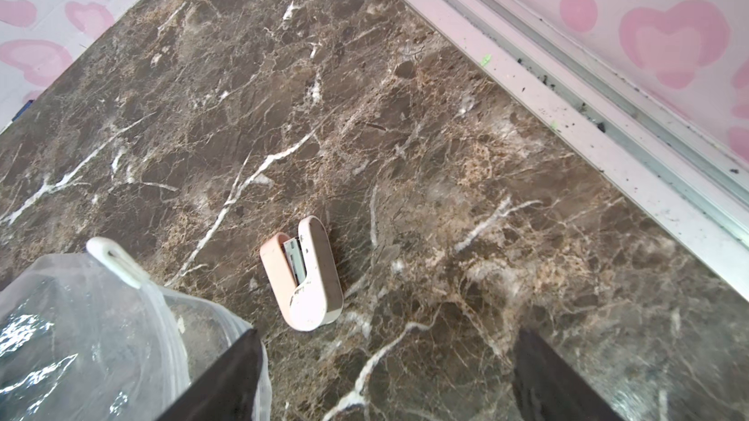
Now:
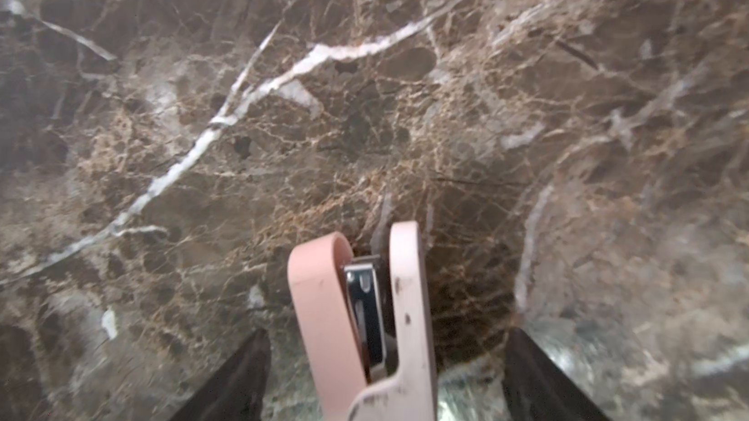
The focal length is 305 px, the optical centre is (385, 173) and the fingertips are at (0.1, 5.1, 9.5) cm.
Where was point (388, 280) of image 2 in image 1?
[299, 239]
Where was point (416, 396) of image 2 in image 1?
[315, 281]
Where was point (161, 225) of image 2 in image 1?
[204, 262]
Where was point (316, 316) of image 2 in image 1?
[272, 267]
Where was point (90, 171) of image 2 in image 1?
[167, 247]
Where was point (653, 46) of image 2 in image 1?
[405, 114]
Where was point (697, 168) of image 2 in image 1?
[434, 158]
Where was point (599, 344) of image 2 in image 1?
[412, 251]
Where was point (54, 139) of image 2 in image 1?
[150, 237]
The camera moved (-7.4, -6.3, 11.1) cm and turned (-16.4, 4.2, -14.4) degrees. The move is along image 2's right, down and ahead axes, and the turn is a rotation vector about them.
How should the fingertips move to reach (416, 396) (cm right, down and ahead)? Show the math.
In image 1: (315, 281)
Lens distortion: small
Without the rotation = (315, 281) rotated by (16.4, -4.2, 14.4) degrees = (282, 169)
Parallax in y = 169 - 396 = -227 px
Pixels from centre = 169 - 173 = -4 px
Depth = (focal length · move down - pixels from centre · move ahead) / parallax = (305 · (-6.3) - (-4) · 11.1) / (-227) = (-1921.5 - (-44.4)) / (-227) = -1877.1 / (-227) = 8.3 cm
Right of the camera ≈ 0.9 cm
Down from the camera ≈ 5.7 cm
Offset = (right, down, depth) - fingertips = (0.9, 5.7, 8.3) - (0.1, 5.1, 9.5) = (0.8, 0.6, -1.2) cm
Between the fingers? yes
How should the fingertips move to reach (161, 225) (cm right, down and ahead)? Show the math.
In image 1: (204, 262)
Lens distortion: small
Without the rotation = (204, 262) rotated by (16.4, -4.2, 14.4) degrees = (170, 124)
Parallax in y = 124 - 225 = -101 px
Pixels from centre = 124 - 173 = -49 px
Depth = (focal length · move down - pixels from centre · move ahead) / parallax = (305 · (-6.3) - (-49) · 11.1) / (-101) = (-1921.5 - (-543.9)) / (-101) = -1377.6 / (-101) = 13.6 cm
Right of the camera = (x - centre x) · depth / focal length = (161 - 385) · 13.6 / 305 = -10.0 cm
Down from the camera = (y - centre y) · depth / focal length = (225 - 173) · 13.6 / 305 = 2.3 cm
Offset = (right, down, depth) - fingertips = (-10.0, 2.3, 13.6) - (0.1, 5.1, 9.5) = (-10.1, -2.8, 4.1) cm
Between the fingers? no
